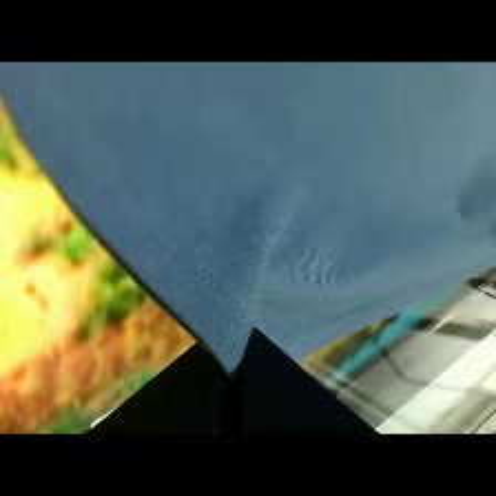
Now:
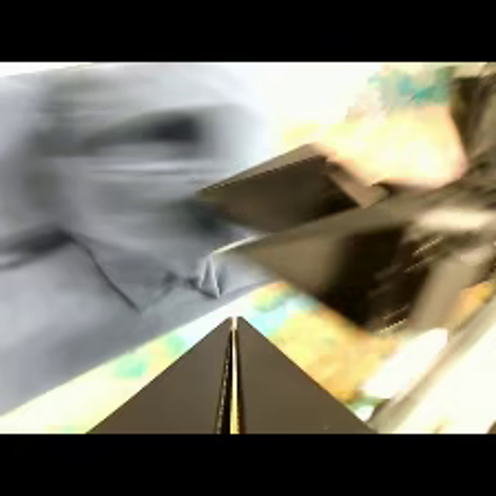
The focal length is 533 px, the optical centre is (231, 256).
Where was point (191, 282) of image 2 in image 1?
out of view
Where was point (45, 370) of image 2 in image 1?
out of view
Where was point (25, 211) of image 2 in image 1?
out of view
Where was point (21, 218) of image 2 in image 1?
out of view
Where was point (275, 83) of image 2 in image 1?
out of view
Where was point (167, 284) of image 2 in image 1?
out of view
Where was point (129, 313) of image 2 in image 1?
out of view
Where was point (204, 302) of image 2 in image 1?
out of view
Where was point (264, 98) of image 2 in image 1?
out of view
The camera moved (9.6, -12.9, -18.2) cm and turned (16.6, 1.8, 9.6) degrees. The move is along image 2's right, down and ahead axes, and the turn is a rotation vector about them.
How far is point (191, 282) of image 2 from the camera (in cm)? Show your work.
Match in image 1: out of view, so can't triangulate
Estimated depth ≈ 48.5 cm
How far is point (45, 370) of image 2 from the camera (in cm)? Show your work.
Match in image 1: out of view, so can't triangulate
Estimated depth ≈ 39.7 cm
